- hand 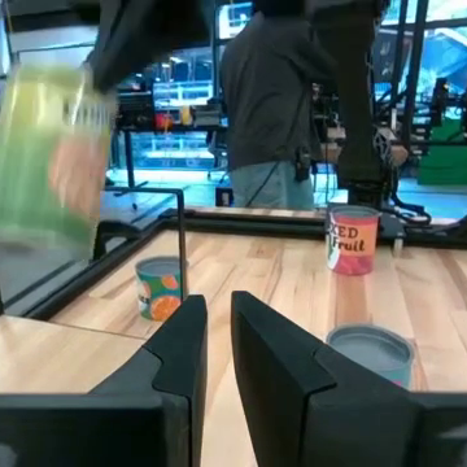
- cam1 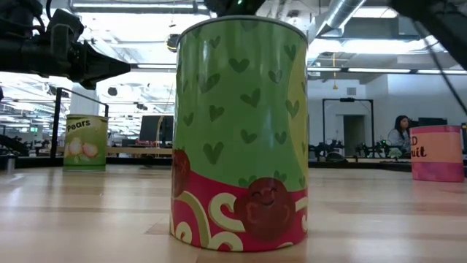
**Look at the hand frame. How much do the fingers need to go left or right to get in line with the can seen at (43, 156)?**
3.1 inches left

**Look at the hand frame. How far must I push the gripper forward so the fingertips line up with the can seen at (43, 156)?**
4.7 inches

